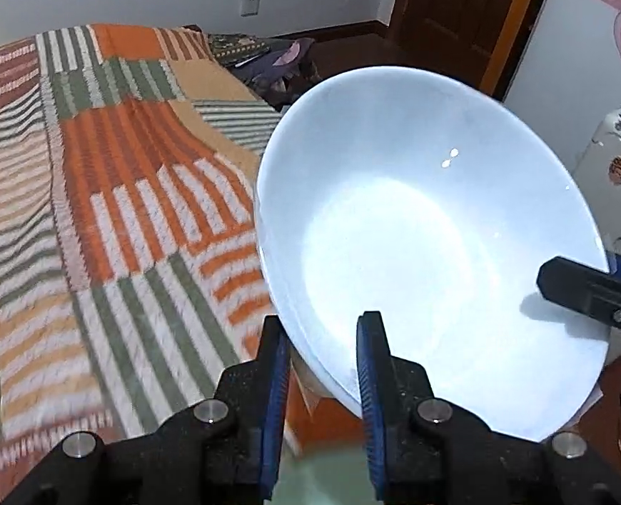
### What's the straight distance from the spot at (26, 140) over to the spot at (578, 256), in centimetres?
They're about 58.2 centimeters apart.

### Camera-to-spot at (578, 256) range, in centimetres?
Close to 16.5 centimeters.

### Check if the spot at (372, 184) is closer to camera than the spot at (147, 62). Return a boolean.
True

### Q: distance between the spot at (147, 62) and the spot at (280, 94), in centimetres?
Roughly 94.8 centimeters in a straight line.

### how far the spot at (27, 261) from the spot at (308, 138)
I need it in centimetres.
30.7 centimeters or so.

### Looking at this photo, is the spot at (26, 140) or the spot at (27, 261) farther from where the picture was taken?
That's the spot at (26, 140).

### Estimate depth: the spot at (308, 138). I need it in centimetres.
15.2 centimeters, roughly.

